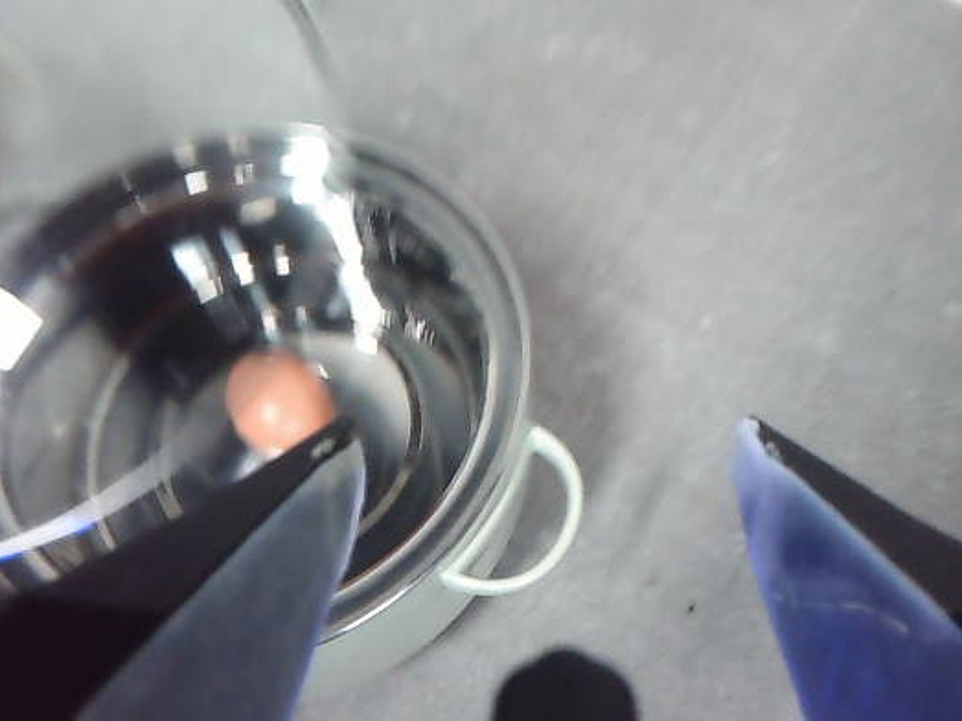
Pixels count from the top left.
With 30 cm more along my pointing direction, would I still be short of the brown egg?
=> No.
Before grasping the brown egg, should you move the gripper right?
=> No.
